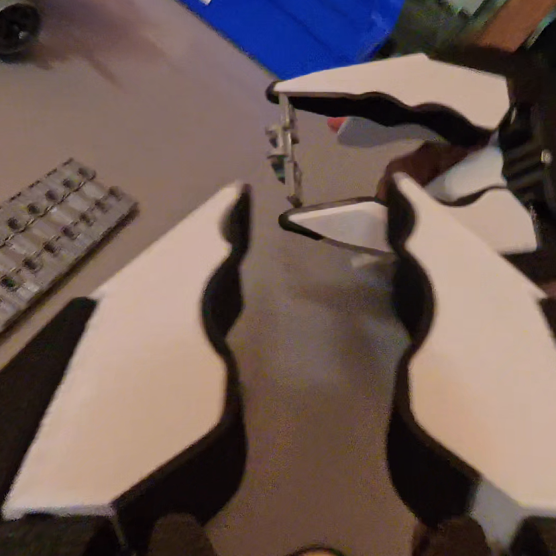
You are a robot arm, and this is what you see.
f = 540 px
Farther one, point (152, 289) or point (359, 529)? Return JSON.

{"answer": "point (359, 529)"}

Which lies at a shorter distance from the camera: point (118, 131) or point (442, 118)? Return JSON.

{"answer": "point (442, 118)"}

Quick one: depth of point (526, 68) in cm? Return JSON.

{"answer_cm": 21.7}

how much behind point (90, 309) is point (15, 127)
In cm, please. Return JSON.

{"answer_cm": 17.4}

